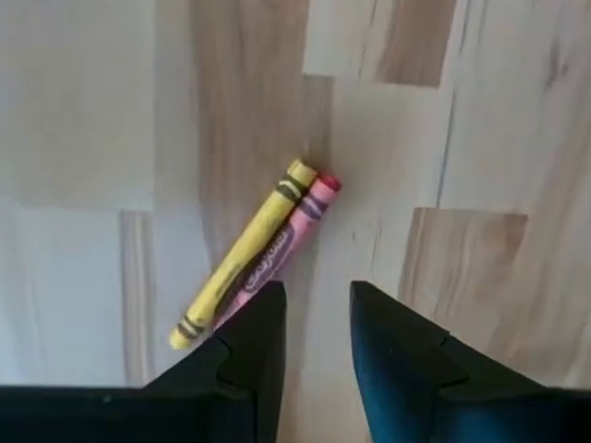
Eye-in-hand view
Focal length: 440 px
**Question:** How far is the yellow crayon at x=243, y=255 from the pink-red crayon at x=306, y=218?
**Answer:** about 2.4 centimeters

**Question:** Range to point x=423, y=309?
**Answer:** about 16.7 centimeters

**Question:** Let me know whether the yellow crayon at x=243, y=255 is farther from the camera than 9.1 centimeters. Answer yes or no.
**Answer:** yes

